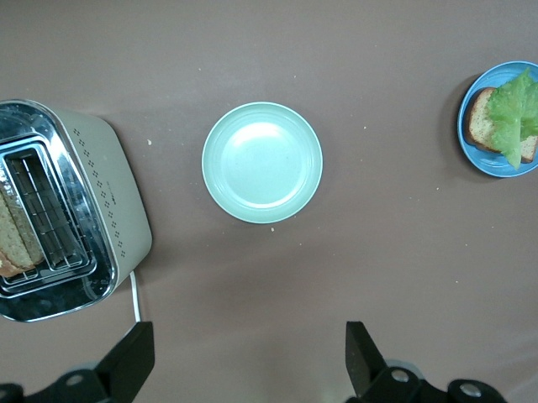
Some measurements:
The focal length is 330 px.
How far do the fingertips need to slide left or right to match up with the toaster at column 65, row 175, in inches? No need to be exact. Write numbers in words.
nine inches left

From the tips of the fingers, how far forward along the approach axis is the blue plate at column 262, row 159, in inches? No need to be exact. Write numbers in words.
sixteen inches

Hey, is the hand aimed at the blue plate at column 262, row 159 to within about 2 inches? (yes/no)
no

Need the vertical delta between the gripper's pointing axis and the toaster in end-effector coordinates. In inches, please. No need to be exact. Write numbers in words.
three inches up

